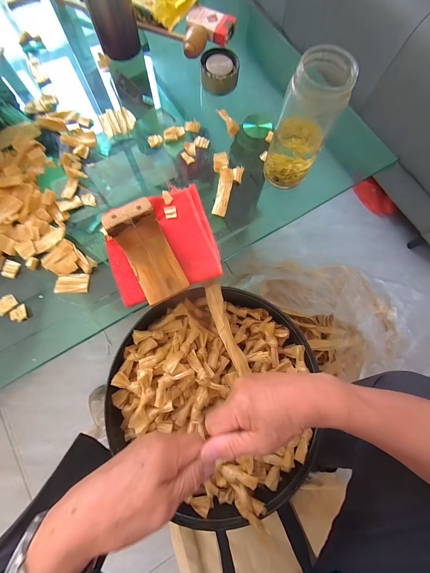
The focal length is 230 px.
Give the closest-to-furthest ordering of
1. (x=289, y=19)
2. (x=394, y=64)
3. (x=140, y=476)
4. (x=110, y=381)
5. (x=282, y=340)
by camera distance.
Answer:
1. (x=140, y=476)
2. (x=110, y=381)
3. (x=282, y=340)
4. (x=394, y=64)
5. (x=289, y=19)

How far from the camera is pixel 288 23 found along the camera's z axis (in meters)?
0.72

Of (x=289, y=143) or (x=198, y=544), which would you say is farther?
(x=198, y=544)

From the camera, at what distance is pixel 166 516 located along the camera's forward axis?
0.639ft

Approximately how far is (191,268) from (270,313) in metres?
0.16

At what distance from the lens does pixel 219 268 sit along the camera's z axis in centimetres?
33.4

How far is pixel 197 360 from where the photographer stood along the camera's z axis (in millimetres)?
353

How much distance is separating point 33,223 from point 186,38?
421 mm

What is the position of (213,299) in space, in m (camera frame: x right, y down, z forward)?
(-0.002, 0.020, 0.363)

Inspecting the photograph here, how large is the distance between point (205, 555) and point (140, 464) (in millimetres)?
677

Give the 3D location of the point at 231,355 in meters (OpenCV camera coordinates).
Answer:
(0.024, 0.101, 0.342)

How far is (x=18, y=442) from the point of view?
0.65m

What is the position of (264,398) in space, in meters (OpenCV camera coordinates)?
(0.051, 0.114, 0.237)

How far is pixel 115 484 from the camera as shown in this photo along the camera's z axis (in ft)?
0.65

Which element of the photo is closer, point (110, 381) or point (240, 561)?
point (110, 381)

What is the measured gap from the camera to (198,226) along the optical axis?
0.35 metres

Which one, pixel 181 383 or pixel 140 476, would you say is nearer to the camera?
pixel 140 476

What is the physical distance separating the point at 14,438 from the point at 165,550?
503 mm

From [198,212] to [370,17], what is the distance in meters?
0.72

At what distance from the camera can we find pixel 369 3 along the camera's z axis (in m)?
0.57

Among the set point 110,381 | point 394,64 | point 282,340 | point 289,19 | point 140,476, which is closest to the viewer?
point 140,476

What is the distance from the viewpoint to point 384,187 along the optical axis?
0.76 meters

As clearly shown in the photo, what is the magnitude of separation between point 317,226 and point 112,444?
855 millimetres
